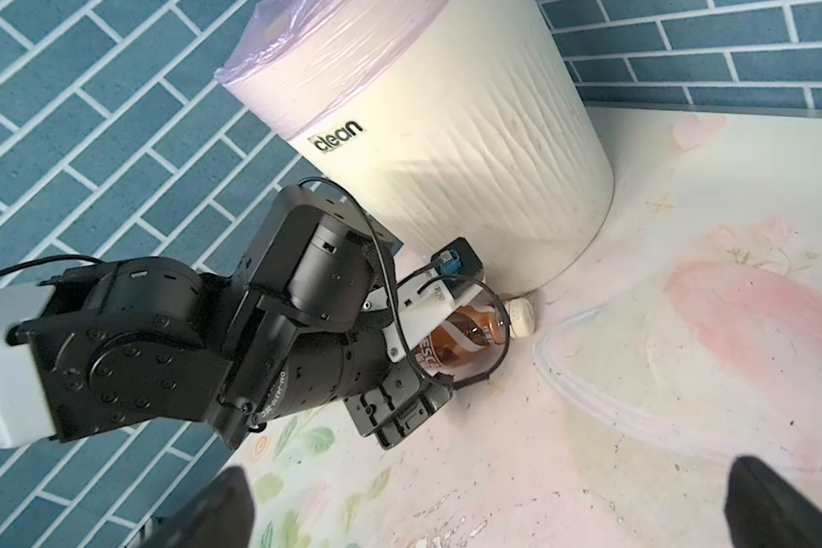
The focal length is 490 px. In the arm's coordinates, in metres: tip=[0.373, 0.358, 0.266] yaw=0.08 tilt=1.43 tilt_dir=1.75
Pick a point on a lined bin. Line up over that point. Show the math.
Lined bin: pixel (455, 146)
Where the gripper would land: below the image
Offset right in the image ≈ -0.065 m
Offset up in the image ≈ 0.282 m
Image right, in the arm's axes = (cos(yaw), sin(yaw)) = (cos(0.08), sin(0.08)) = (0.997, 0.080)
Image up, in the arm's axes = (-sin(yaw), cos(yaw)) = (-0.080, 0.997)
Move = offset right × image right + offset up × image up = -0.065 × (0.997, 0.080) + 0.282 × (-0.080, 0.997) = (-0.087, 0.276) m
Target = tip + move = (0.373, 0.358) + (-0.087, 0.276) = (0.286, 0.634) m
Length of the move = √((-0.087)² + 0.276²) = 0.289 m
Lined up before the move (within 0.02 m)? 0.289 ≥ 0.02, so no
